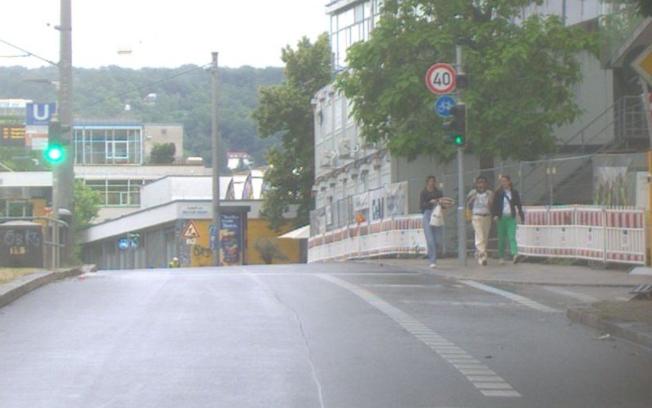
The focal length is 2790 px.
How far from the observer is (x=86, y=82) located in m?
65.0

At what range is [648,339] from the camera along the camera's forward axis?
23.8 m

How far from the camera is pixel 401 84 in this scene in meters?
69.6

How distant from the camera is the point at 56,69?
65.1 m

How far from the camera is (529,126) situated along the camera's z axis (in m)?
67.8

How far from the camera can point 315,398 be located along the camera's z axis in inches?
668
